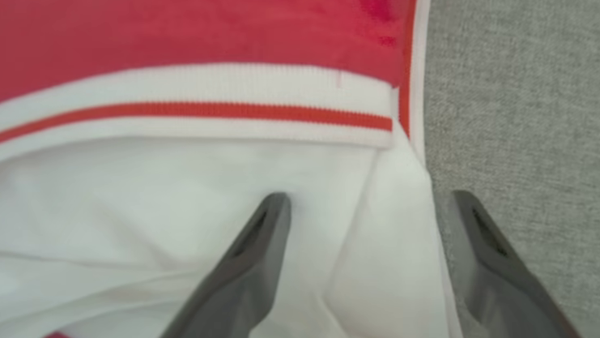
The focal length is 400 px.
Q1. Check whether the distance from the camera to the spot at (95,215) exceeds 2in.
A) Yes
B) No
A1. A

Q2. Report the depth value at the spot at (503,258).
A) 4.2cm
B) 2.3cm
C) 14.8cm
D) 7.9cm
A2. D

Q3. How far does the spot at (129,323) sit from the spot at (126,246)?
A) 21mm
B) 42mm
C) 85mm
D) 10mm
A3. A

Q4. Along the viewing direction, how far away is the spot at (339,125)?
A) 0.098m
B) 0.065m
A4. A

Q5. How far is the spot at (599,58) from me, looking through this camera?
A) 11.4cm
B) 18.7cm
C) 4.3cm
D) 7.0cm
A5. A

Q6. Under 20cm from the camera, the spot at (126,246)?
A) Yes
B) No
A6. A

